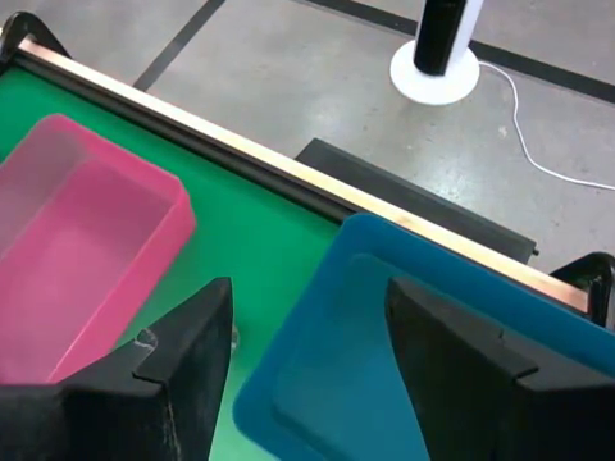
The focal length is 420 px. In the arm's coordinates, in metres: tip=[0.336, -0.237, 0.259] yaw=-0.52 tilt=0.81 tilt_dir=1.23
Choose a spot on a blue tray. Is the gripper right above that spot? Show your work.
Blue tray: pixel (349, 352)
Going straight down, the gripper lands at: (350, 383)
Error right in the picture ≈ 0.001 m
Error up in the picture ≈ 0.025 m
Picture right, in the arm's axes = (cos(yaw), sin(yaw)) = (cos(-0.52), sin(-0.52)) = (0.868, -0.497)
Picture up, in the arm's axes = (-sin(yaw), cos(yaw)) = (0.497, 0.868)
Move = error right × picture right + error up × picture up = 0.001 × (0.868, -0.497) + 0.025 × (0.497, 0.868) = (0.013, 0.021) m
Goal = tip + move = (0.336, -0.237) + (0.013, 0.021) = (0.349, -0.216) m
Length of the move = √(0.013² + 0.021²) = 0.025 m
Lined up (within 0.02 m)? 0.025 ≥ 0.02, so no
